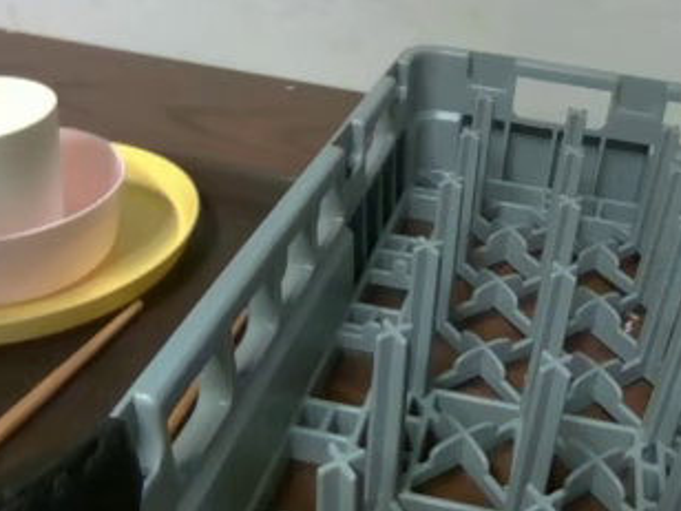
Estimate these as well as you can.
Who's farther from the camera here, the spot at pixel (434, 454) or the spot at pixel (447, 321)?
The spot at pixel (447, 321)
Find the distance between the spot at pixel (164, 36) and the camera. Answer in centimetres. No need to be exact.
Around 68 cm
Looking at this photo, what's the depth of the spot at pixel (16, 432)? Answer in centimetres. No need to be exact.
Around 32 cm
